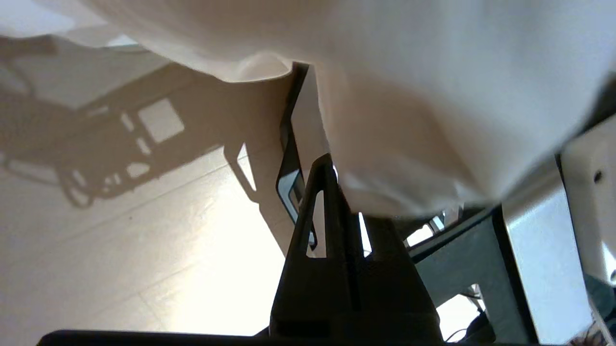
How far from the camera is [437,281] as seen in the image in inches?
8.69

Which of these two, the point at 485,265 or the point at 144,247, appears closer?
the point at 485,265

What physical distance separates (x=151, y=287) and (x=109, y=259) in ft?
0.401

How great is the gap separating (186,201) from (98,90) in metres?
0.297

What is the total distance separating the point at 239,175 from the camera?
76.1 centimetres

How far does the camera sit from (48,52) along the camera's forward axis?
23.55 inches

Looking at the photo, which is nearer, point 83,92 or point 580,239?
point 580,239

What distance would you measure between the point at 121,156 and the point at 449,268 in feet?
2.288

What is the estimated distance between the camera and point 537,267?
0.240 meters

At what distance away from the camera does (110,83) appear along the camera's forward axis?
64.0 cm

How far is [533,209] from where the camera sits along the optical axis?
225mm

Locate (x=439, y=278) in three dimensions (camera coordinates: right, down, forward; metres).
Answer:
(0.094, 0.072, 0.221)

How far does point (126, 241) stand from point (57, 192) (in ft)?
0.580

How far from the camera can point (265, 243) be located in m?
0.836

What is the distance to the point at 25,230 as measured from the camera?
2.223 feet

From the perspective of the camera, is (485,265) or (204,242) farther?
(204,242)

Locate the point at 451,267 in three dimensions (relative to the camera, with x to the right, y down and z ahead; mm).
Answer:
(103, 65, 221)

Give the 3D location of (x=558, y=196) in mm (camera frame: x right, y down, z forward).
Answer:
(188, 15, 230)

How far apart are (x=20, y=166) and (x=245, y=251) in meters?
0.515

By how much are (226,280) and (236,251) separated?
89 millimetres

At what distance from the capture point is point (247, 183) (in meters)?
0.771
